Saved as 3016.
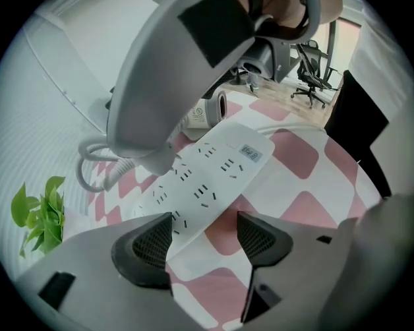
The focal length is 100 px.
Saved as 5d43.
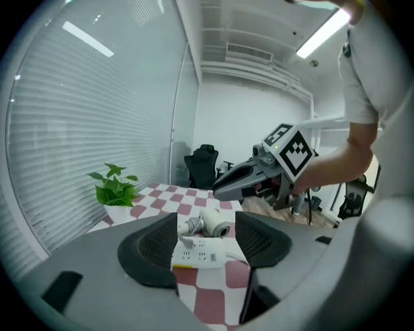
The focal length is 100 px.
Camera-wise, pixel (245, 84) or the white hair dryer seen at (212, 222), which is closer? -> The white hair dryer seen at (212, 222).
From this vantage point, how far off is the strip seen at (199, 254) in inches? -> 8.5 inches.
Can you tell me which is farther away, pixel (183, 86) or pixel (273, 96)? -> Pixel (273, 96).
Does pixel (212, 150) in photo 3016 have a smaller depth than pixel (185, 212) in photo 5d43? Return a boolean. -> True
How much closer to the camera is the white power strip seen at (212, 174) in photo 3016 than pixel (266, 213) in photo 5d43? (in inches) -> 58.2 inches.
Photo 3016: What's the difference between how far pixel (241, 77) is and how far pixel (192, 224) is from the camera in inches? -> 69.3 inches.
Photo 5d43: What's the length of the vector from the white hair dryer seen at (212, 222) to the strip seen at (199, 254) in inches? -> 4.4 inches.
